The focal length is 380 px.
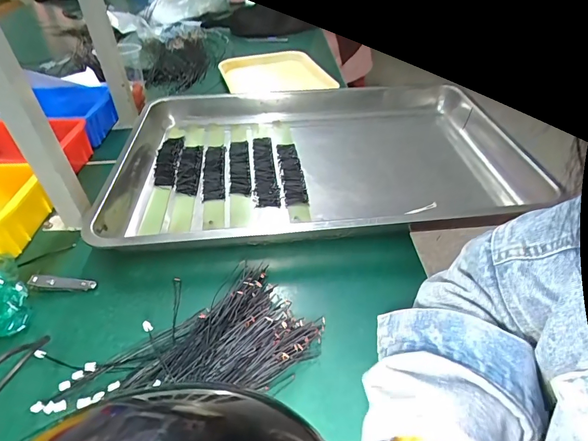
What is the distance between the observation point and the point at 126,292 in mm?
444

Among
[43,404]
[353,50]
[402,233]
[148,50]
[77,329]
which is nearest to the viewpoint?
[43,404]

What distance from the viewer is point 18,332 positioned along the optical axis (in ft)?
1.308

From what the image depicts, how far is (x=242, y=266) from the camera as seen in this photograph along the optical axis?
449mm

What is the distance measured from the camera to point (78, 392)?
351mm

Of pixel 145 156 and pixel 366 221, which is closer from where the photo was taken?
pixel 366 221

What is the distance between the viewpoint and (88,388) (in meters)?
0.354

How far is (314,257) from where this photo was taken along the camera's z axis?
18.63 inches

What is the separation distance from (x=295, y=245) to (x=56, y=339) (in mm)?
276

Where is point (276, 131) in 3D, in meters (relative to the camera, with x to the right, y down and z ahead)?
(-0.033, -0.167, 0.715)

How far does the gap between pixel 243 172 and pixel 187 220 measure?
114 mm

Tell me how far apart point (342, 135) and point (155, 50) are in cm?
67.5

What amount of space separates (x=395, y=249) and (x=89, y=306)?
36.3 centimetres

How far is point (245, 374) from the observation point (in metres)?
0.339

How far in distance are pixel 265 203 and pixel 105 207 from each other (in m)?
0.212

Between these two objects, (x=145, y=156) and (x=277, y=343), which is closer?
(x=277, y=343)

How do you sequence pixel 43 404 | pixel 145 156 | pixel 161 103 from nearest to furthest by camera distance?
pixel 43 404, pixel 145 156, pixel 161 103

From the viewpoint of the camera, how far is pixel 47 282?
1.443ft

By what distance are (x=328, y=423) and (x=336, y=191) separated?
1.057 feet

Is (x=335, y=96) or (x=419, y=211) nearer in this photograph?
(x=419, y=211)

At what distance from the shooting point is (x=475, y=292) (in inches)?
12.86

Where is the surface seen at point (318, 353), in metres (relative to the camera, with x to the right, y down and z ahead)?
(0.024, 0.130, 0.373)

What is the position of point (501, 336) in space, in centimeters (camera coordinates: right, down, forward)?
(16.0, 9.0, 29.5)
